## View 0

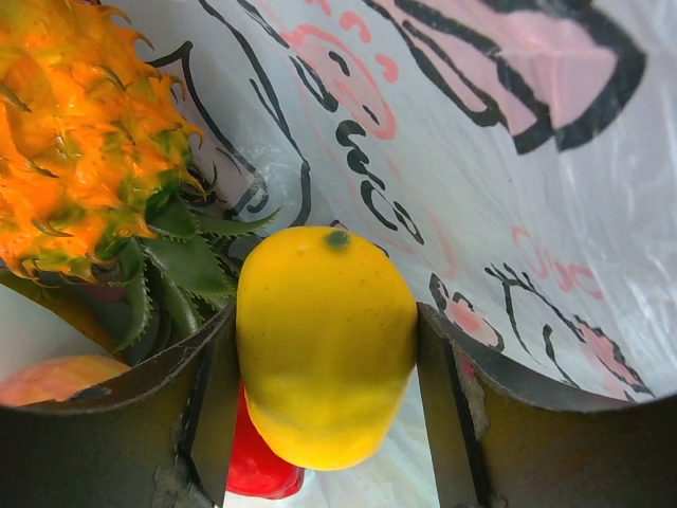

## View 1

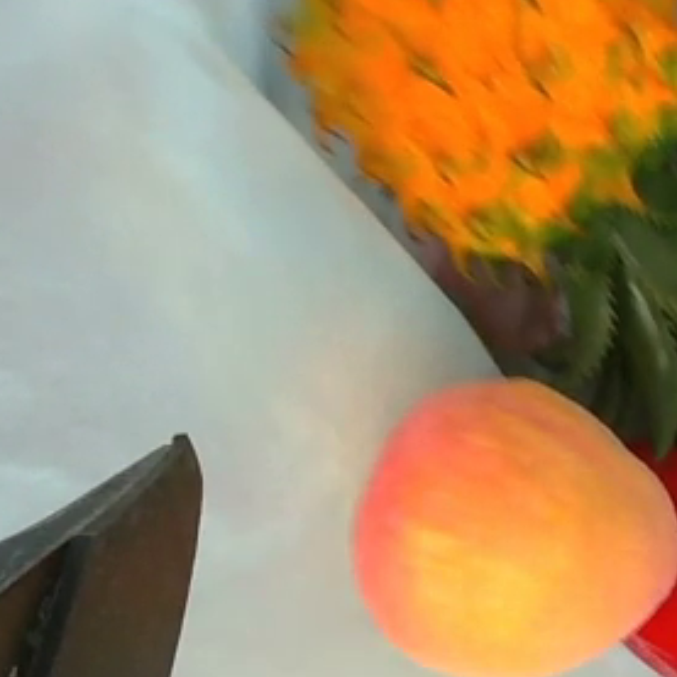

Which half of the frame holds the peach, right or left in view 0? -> left
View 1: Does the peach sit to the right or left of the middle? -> right
